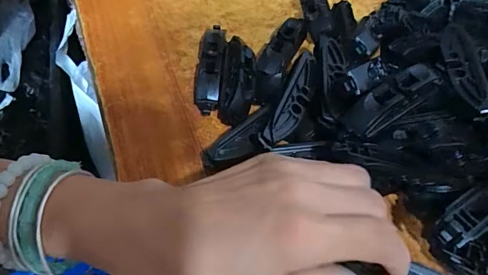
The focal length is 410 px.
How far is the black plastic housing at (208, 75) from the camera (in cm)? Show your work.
Opposite edges: (216, 25), (203, 115)
Actual size: about 6.7 cm
Size in the image = sqrt((216 - 203)^2 + (115 - 25)^2) = 91 px
Depth = focal length * actual size / size in the image = 410 * 6.7 / 91 = 30.2 cm
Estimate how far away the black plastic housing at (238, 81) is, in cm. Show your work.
Opposite edges: (240, 38), (232, 126)
Actual size: about 6.3 cm
Size in the image = sqrt((240 - 232)^2 + (126 - 38)^2) = 88 px
Depth = focal length * actual size / size in the image = 410 * 6.3 / 88 = 29.4 cm
